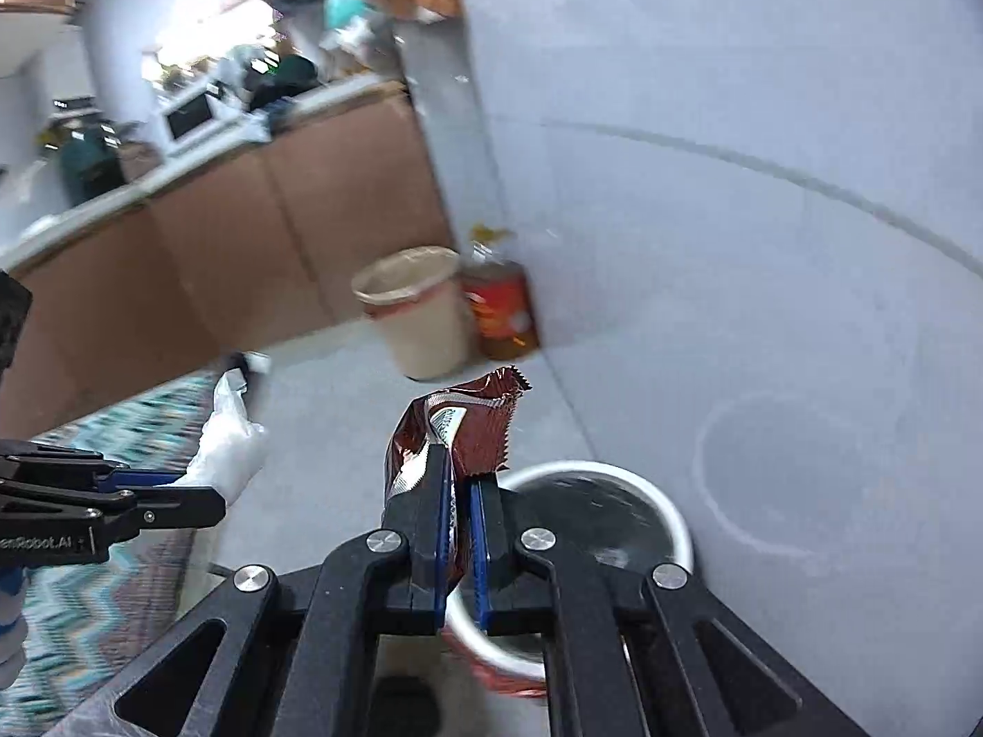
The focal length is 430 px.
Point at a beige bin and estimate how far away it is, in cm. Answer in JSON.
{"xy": [411, 294], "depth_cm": 96.5}
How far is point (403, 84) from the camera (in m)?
1.01
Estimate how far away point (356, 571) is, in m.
0.07
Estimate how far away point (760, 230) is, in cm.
18.1
